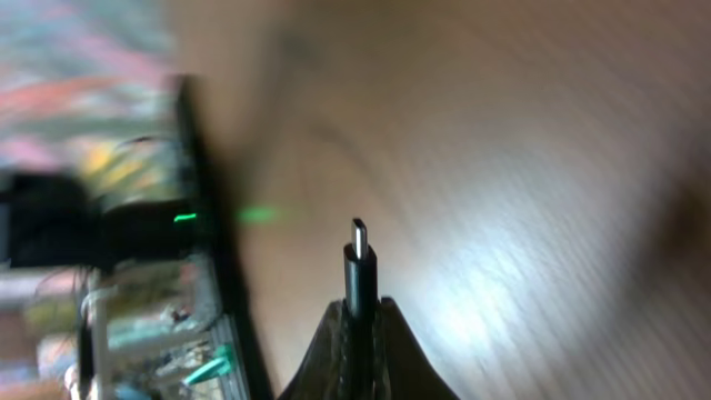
1. Pixel (42, 46): how much farther than pixel (252, 38)? Use a full sentence.
With pixel (252, 38) set to zero depth, pixel (42, 46) sits at 42.0 cm.
2. Pixel (470, 291) is how far from the camera? Use a full sentence.
Measured from the camera, pixel (470, 291) is 15.1 cm away.
3. How far off is pixel (42, 46) from pixel (266, 177)? Use a full sentence.
Pixel (266, 177) and pixel (42, 46) sit about 76.1 cm from each other.
4. Pixel (266, 177) is less than 10 cm from camera, true?
No
5. Need the camera-distance difference: pixel (256, 25) minus pixel (699, 122). Use a full sentence.
From the camera, pixel (256, 25) is more distant than pixel (699, 122) by 19.6 cm.
6. Work out how far pixel (252, 38) is from pixel (123, 186). Use a full sentence.
Pixel (123, 186) lies at a distance from pixel (252, 38) of about 109.7 cm.
7. Distance of pixel (123, 186) from the lens? Use a full sentence.
From where the picture was taken, pixel (123, 186) is about 116.8 cm away.
